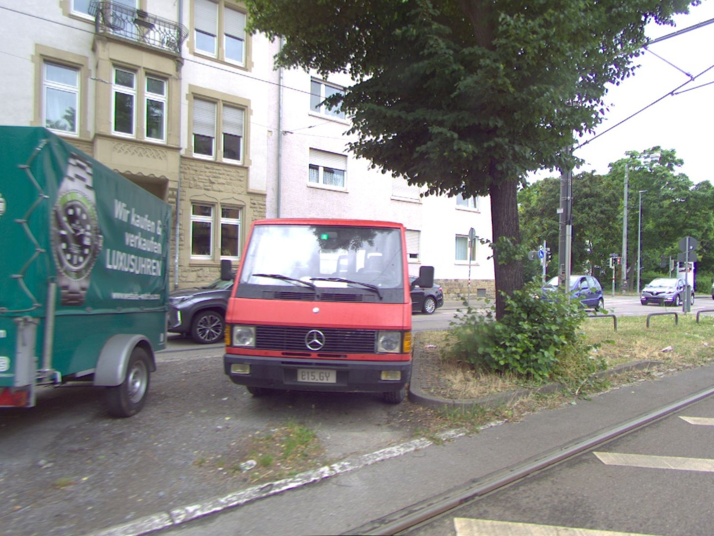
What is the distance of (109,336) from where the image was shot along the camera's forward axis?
407 cm

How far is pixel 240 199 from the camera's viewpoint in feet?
54.8

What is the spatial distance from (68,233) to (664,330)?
11.3 meters

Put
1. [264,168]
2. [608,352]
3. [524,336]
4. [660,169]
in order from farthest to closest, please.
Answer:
[660,169] > [264,168] > [608,352] > [524,336]

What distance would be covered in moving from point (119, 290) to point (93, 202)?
0.90 metres

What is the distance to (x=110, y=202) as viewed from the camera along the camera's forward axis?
427cm

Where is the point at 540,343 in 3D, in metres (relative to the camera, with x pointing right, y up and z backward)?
(2.31, -0.91, -5.51)

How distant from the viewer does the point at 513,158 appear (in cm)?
565

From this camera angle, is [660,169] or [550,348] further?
[660,169]

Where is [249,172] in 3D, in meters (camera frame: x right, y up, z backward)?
(-4.12, 3.53, -16.92)

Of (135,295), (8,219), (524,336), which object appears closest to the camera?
(8,219)

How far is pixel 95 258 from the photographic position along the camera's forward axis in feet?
13.1

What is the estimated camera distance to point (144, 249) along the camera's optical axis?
505 cm

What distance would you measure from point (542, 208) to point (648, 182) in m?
9.07

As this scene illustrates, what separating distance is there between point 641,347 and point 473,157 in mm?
5009

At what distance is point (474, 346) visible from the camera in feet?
18.3

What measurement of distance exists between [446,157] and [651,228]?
42837mm

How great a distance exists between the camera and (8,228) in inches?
121

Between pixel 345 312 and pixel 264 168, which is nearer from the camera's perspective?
pixel 345 312

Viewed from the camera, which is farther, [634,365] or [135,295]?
[634,365]

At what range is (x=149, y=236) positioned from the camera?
516cm

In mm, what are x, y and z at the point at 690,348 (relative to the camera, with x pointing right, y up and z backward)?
(6092, -1413, -7982)

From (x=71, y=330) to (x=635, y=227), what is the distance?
43.9m
